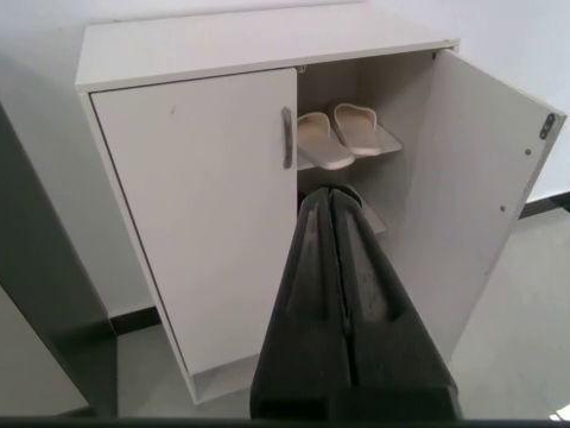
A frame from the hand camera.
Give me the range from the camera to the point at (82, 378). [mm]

726 millimetres

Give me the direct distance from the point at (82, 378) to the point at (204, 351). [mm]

223 millimetres

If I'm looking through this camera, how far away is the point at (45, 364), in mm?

645 millimetres

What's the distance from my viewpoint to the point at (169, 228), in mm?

551 millimetres

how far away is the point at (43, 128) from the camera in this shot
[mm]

684 millimetres

